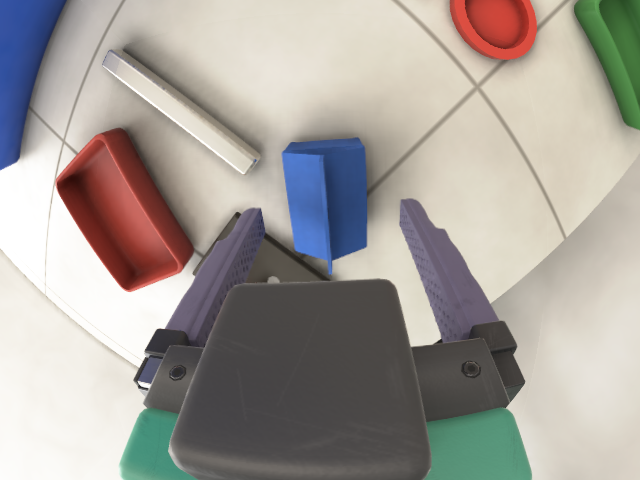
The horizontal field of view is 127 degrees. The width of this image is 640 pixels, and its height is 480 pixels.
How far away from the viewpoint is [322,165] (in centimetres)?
13.8

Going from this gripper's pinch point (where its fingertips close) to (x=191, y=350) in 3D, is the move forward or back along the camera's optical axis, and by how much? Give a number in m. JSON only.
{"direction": "back", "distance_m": 0.103}

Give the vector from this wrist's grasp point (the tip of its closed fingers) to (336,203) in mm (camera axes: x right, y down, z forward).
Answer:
(3, -7, -2)

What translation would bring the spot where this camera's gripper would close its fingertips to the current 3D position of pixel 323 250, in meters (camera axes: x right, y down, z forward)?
(-0.004, 0.021, 0.013)

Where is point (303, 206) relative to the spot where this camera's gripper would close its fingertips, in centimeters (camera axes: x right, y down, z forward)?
(-1.6, -0.6, 0.5)

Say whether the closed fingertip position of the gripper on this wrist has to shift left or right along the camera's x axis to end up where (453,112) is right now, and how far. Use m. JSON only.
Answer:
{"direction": "right", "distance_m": 0.086}

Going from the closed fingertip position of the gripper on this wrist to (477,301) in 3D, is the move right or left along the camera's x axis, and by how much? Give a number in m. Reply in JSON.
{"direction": "right", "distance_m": 0.045}

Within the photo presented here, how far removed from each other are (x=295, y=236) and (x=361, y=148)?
0.071m

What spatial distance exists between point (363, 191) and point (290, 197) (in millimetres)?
45

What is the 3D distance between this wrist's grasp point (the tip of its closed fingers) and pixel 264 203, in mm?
68

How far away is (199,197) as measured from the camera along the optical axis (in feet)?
0.701

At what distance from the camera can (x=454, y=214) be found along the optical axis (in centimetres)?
21.1

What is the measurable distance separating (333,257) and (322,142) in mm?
73

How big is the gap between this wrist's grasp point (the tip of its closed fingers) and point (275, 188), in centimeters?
6.1

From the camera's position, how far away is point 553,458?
418 millimetres

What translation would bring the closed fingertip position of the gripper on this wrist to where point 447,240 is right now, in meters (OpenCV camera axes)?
(0.049, 0.014, -0.051)

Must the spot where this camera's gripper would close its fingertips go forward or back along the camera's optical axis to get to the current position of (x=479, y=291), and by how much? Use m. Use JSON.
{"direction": "back", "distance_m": 0.081}

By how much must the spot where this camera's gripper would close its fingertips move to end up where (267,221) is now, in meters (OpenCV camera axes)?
(-0.047, 0.000, 0.054)

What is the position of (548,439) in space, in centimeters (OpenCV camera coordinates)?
(61.5, 53.7, 46.9)

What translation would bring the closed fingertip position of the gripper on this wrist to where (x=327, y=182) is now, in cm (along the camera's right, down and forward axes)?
(-0.2, -1.7, -1.1)
